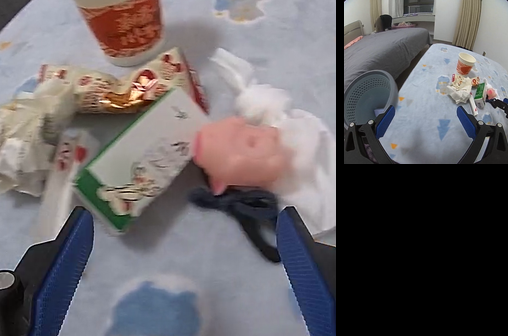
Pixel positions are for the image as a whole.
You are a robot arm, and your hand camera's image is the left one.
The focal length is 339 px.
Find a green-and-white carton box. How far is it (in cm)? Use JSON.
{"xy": [141, 165], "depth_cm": 17.3}
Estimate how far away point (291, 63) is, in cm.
23.9
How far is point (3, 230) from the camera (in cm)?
19.3
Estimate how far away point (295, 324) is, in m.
0.14
